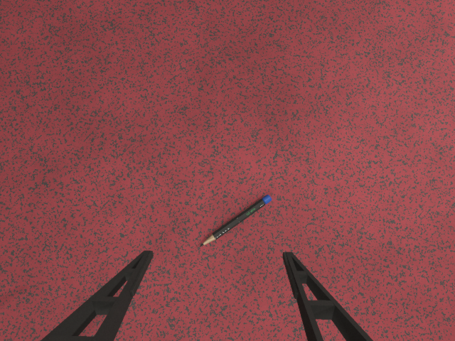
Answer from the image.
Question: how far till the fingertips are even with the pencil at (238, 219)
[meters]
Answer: About 0.08 meters

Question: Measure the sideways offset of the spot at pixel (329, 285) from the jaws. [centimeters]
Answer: Right by 11 centimeters

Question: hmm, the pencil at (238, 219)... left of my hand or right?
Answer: Right

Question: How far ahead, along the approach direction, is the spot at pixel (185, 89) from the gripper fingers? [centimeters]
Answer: About 15 centimeters

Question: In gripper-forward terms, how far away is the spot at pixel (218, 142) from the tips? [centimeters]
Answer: About 12 centimeters

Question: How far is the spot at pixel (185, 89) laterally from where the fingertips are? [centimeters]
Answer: Left by 4 centimeters

